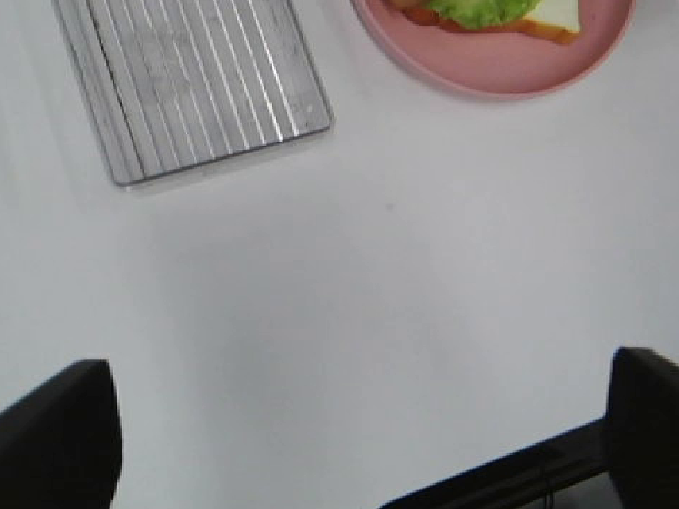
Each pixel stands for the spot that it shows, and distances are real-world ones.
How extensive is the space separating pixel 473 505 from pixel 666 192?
0.835 ft

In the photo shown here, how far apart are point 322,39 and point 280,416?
247mm

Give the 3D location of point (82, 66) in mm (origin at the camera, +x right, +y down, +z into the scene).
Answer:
(-161, -118, 444)

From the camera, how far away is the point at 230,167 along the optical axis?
0.449 m

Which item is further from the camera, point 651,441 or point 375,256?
point 375,256

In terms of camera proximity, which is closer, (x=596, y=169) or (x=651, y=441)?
(x=651, y=441)

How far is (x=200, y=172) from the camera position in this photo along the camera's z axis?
446mm

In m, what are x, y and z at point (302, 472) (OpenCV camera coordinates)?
(-0.022, 0.129, 0.428)

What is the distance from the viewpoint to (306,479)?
16.83 inches

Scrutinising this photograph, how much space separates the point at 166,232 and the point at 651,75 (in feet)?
1.180

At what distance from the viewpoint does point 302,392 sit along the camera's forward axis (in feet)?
1.426

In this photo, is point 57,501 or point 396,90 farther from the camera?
point 396,90

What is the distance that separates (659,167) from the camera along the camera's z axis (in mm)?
495

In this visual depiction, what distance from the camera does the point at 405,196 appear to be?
0.464 m

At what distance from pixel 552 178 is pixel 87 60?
315 millimetres

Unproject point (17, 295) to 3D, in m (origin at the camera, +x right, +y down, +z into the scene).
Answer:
(-0.186, 0.023, 0.419)

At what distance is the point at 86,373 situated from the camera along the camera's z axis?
0.111 meters

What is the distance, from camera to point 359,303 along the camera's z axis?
17.64 inches

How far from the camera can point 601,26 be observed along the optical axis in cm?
48.5

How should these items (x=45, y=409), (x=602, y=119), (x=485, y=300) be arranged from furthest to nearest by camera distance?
(x=602, y=119)
(x=485, y=300)
(x=45, y=409)

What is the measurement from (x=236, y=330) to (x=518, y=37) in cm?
27.9

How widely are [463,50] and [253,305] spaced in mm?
225

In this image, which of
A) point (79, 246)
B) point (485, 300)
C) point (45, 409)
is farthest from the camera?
point (485, 300)
